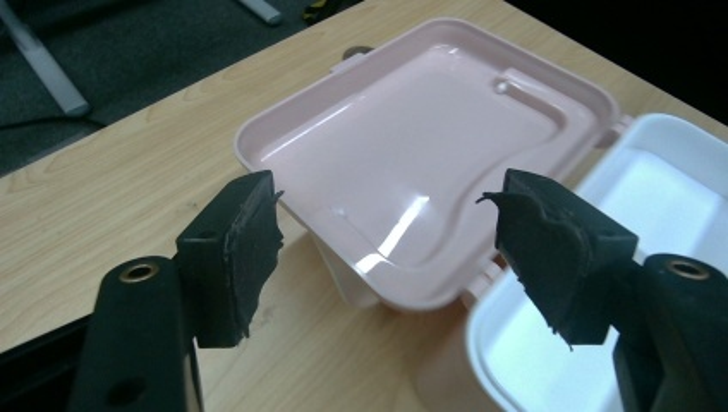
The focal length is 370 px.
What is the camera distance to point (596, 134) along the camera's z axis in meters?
0.23

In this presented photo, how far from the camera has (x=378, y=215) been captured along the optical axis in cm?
21.5

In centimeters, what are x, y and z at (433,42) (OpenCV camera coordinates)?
(5.5, -13.0, 29.3)

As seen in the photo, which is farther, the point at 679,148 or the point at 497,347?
the point at 679,148

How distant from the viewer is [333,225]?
206mm

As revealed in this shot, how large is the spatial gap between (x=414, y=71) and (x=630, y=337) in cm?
24.9

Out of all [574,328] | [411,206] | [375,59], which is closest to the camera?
[574,328]

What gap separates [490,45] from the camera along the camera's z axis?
0.28m

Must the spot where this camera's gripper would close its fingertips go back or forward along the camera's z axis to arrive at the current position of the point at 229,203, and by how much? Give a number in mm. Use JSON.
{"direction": "back", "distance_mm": 21}

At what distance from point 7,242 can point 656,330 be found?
15.31 inches

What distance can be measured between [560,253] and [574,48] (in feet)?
1.69

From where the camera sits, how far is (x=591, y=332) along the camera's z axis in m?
0.08

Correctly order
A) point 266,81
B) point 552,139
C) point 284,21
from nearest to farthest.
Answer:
point 552,139 → point 266,81 → point 284,21

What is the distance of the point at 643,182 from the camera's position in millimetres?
234

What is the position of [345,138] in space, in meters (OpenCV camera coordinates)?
(-0.012, -0.045, 0.246)

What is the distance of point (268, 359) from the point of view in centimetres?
25.6

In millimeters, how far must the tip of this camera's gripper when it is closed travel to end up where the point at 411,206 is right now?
113

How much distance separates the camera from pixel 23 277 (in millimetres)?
270

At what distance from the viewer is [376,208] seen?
0.713ft

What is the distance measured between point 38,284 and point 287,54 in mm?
318

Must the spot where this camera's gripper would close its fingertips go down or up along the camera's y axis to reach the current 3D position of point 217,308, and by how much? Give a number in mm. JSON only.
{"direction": "down", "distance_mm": 25}

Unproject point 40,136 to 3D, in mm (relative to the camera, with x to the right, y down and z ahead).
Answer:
(-978, -211, 1116)

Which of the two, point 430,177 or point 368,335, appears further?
point 368,335

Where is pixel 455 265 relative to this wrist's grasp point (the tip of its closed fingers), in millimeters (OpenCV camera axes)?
(42, 35, 85)

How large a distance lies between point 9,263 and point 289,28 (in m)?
1.44

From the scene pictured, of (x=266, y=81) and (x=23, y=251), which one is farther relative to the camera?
(x=266, y=81)

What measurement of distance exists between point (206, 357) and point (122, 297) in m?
0.22
